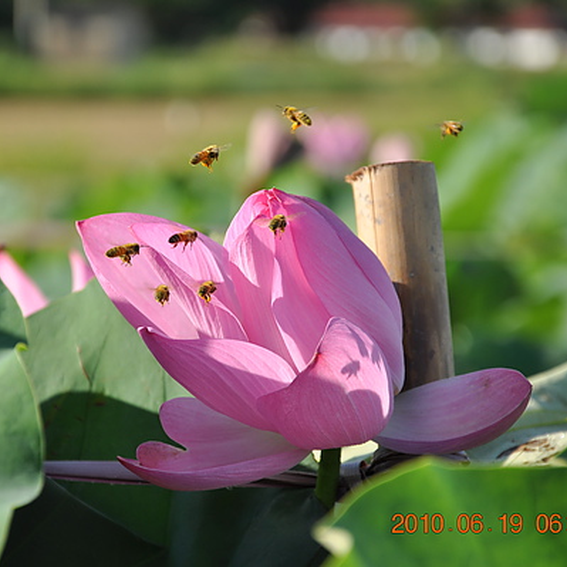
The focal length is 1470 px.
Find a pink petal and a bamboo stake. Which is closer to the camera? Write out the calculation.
Pink petal: pixel (343, 274), depth ≈ 56.8 cm
Bamboo stake: pixel (408, 257), depth ≈ 62.5 cm
Comparison: 56.8 < 62.5
Closer: pink petal
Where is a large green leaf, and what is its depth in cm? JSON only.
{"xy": [100, 400], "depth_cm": 66.0}
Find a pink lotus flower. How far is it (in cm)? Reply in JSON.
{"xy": [279, 343], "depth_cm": 58.1}
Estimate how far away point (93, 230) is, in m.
0.588
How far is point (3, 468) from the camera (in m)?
0.532
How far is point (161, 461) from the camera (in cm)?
57.5
